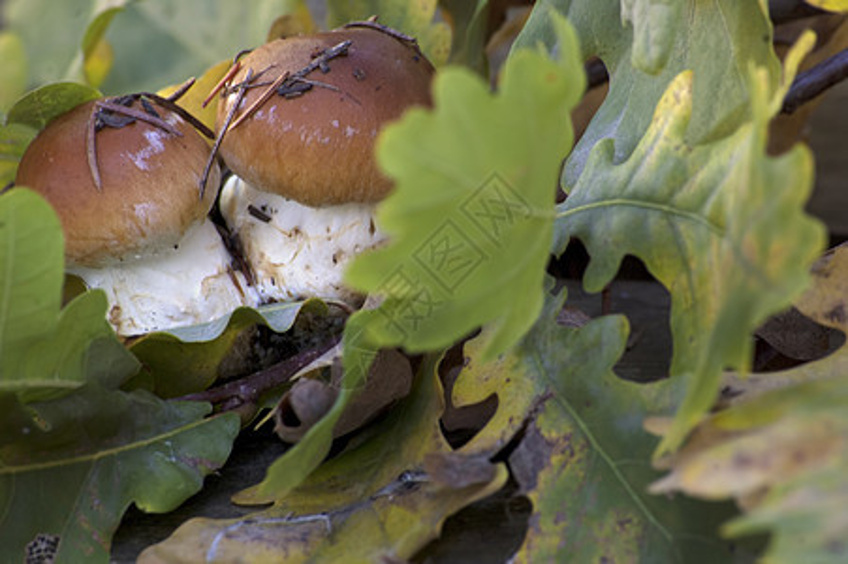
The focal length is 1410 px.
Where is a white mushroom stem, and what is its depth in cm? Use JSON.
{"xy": [172, 284], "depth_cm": 32.2}
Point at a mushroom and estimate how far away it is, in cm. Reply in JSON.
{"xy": [314, 153], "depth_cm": 30.5}
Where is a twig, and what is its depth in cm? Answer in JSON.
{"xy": [260, 380], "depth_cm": 30.0}
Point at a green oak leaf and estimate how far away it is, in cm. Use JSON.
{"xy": [700, 232], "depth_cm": 24.8}
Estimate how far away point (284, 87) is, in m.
0.308
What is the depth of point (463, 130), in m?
0.215
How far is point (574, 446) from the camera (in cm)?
25.6
